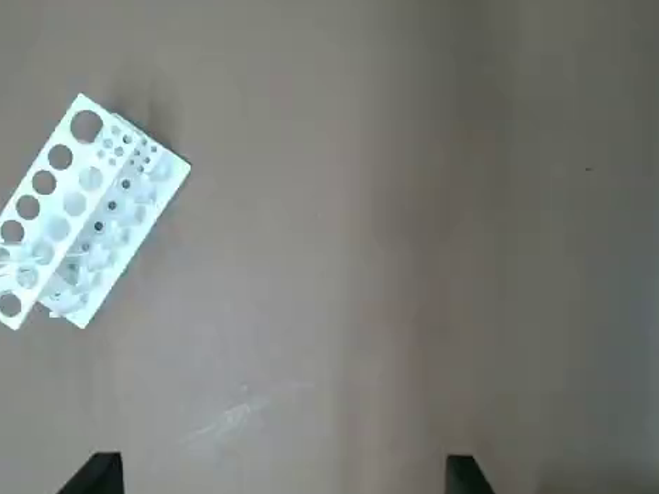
how far away is the point at column 268, row 86 from the camera in this shot
I need it in inches.
Roughly 23.4 inches.
Is the point at column 161, row 136 nearer than 50 inches to the camera or not?
Yes.
What distance separates the point at column 445, row 188 from the camera? I need it in inches.
Roughly 23.8 inches.
The point at column 243, row 329: more than 30 inches from the lens or not?
No.
Give me the depth of the point at column 632, row 230. I need it in inches.
Roughly 24.0 inches.
Could you estimate how far the point at column 76, row 11 is from the camera? I need it in inches.
Roughly 23.1 inches.
What's the z-distance of the point at column 167, row 460 from the camera? I need it in inches.
Roughly 24.3 inches.
